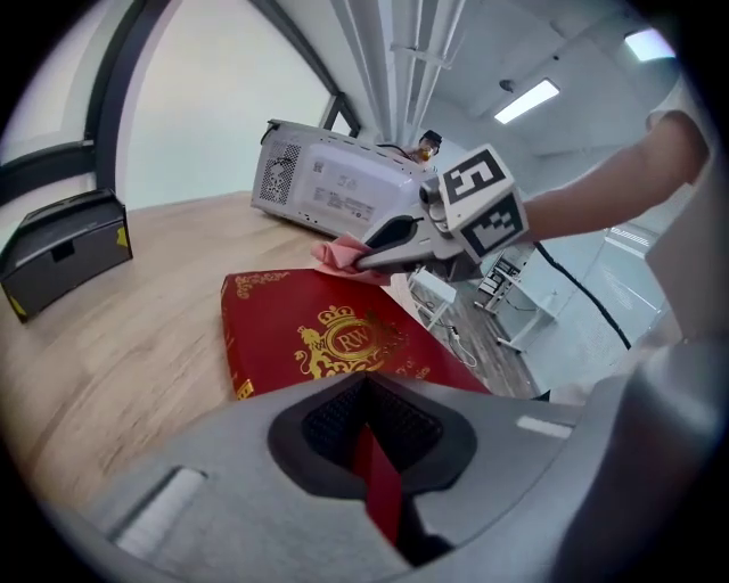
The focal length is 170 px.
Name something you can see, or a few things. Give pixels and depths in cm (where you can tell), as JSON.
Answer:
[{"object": "cloth", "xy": [337, 256], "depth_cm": 20.1}, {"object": "book", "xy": [325, 330], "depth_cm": 14.0}, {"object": "red strip", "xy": [376, 478]}]

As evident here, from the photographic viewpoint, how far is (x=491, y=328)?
2.351 metres

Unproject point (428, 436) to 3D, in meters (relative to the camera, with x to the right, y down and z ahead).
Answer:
(0.026, 0.060, 0.054)

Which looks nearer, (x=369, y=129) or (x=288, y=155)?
(x=288, y=155)

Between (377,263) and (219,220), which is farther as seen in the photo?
(219,220)

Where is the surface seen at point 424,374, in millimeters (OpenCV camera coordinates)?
(53, 75, 139)

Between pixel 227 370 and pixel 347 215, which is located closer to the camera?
pixel 227 370

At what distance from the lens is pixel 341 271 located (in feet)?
0.686

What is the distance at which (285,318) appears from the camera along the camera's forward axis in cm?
13.5

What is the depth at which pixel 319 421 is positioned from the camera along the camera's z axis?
0.206 feet

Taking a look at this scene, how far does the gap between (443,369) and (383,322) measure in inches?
2.90

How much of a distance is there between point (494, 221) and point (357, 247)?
15.0cm

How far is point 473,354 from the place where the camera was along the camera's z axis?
1.636 m

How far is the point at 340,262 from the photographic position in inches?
7.93

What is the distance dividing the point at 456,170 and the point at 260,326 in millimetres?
226

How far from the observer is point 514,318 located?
8.126 ft

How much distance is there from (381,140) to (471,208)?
341.9cm

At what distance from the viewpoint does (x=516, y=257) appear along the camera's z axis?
3090 millimetres
